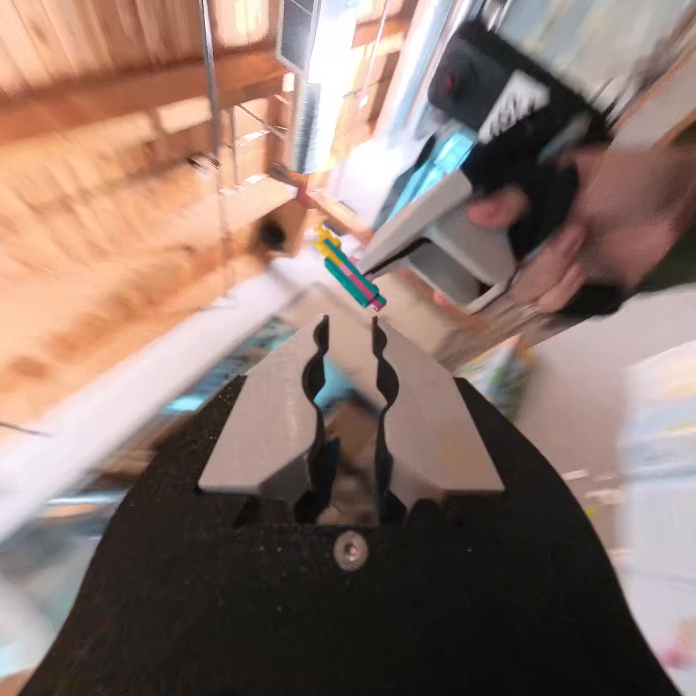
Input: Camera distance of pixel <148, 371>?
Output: I'd estimate 3.595m.
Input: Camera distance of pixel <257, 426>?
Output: I'd estimate 0.077m.
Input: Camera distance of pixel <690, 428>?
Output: I'd estimate 0.278m.
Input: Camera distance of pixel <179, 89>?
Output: I'd estimate 2.084m.
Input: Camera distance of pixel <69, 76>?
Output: I'd estimate 1.781m.
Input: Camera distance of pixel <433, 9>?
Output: I'd estimate 3.277m.
